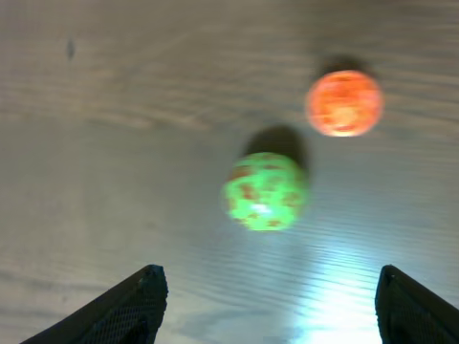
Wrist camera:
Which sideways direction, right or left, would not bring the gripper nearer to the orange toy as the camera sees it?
left
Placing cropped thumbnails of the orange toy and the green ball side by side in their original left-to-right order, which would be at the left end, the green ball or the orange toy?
the green ball
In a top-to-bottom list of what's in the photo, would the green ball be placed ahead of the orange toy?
no
